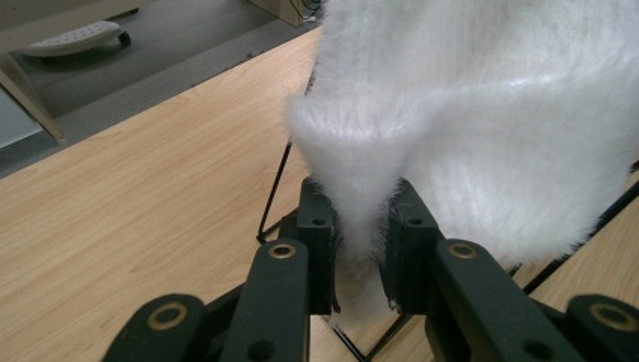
The spot at pixel 110,85 lies at roughly 4.5 feet from the camera.
The spot at pixel 70,128 lies at roughly 4.0 feet from the camera.
Of the spot at pixel 137,33 and the spot at pixel 362,213, the one nearer the lens is the spot at pixel 362,213.
The distance from the camera to the spot at pixel 183,76 exceeds that to the spot at pixel 397,70 by 4.3 feet.
The distance from the spot at pixel 110,85 to the spot at pixel 397,70 is 5.3 feet.
The camera sees the spot at pixel 172,302 at a depth of 0.2 feet.
